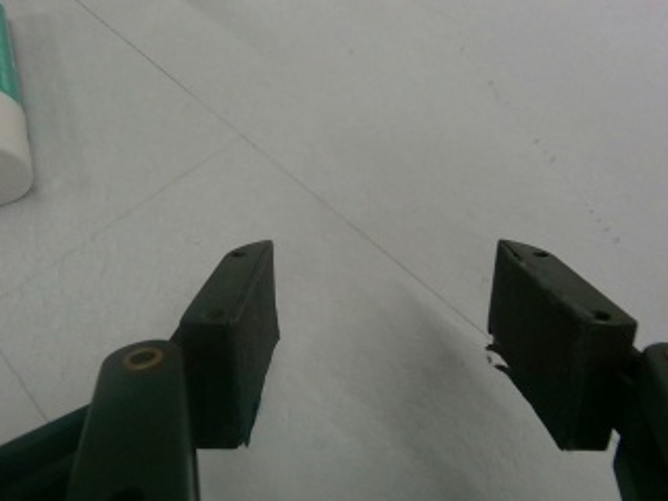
In camera coordinates, the point at column 641, row 320 has a depth of 12.9 centimetres.
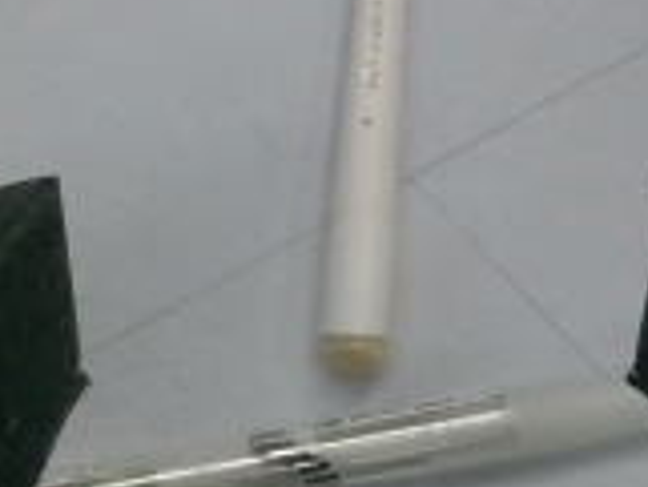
In camera coordinates, the point at column 352, row 307 has a depth of 15.5 centimetres.
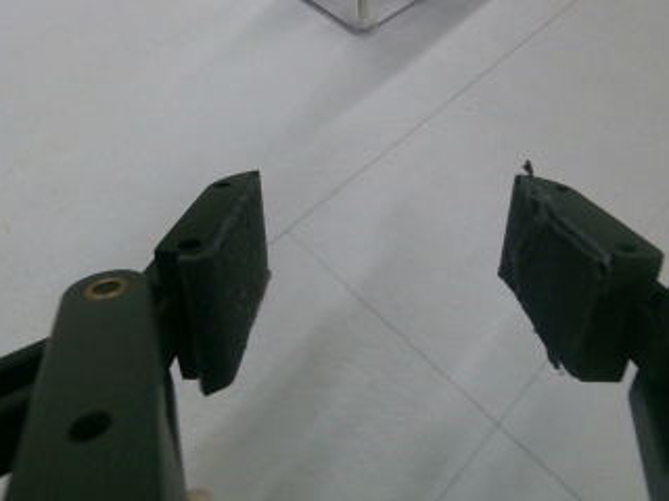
In camera coordinates, the point at column 385, row 132 has a depth of 18.6 centimetres.
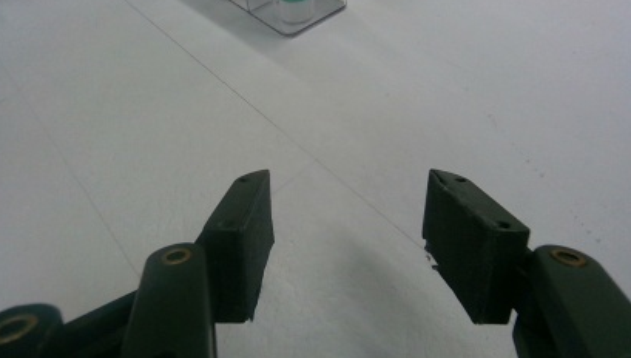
In camera coordinates, the point at column 604, row 318 has a depth of 5.0 centimetres.
